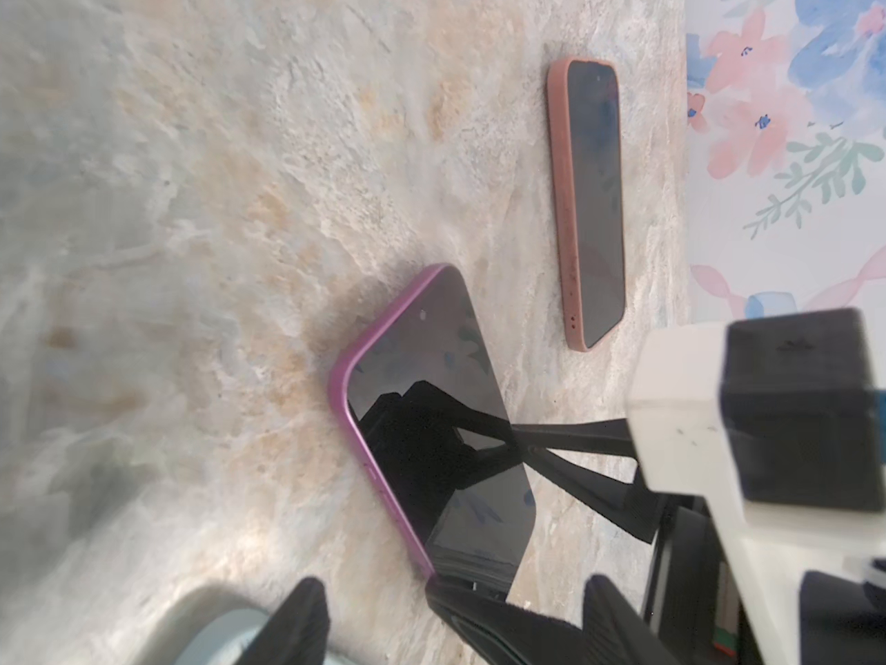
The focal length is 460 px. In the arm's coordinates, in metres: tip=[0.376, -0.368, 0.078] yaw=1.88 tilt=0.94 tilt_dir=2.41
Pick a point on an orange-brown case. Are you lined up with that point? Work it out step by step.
Orange-brown case: at (589, 196)
Spot straight below the gripper: (281, 515)
Error right in the image ≈ 0.181 m
Error up in the image ≈ 0.116 m
Image right, in the arm's axes = (cos(yaw), sin(yaw)) = (cos(1.88), sin(1.88)) = (-0.304, 0.953)
Image up, in the arm's axes = (-sin(yaw), cos(yaw)) = (-0.953, -0.304)
Move = error right · image right + error up · image up = 0.181 · (-0.304, 0.953) + 0.116 · (-0.953, -0.304) = (-0.166, 0.137) m
Target = tip + move = (0.376, -0.368) + (-0.166, 0.137) = (0.210, -0.231) m
Length of the move = √((-0.166)² + 0.137²) = 0.215 m
Lined up (within 0.02 m)? 0.215 ≥ 0.02, so no
